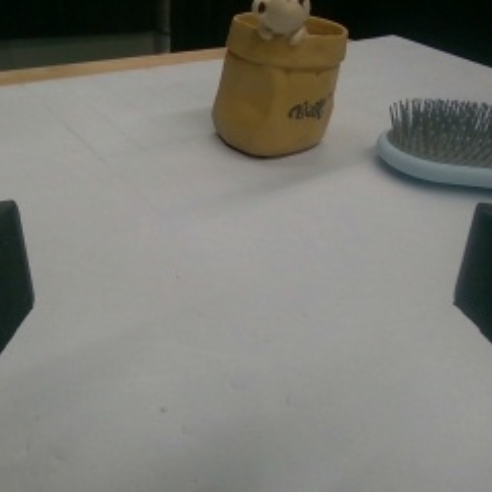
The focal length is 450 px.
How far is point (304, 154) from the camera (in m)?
0.310
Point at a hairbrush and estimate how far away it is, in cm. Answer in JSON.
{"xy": [470, 154], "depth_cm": 28.1}
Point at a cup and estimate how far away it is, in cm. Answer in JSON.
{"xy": [279, 87], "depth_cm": 26.8}
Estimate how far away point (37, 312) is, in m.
0.174
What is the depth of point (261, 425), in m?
0.146
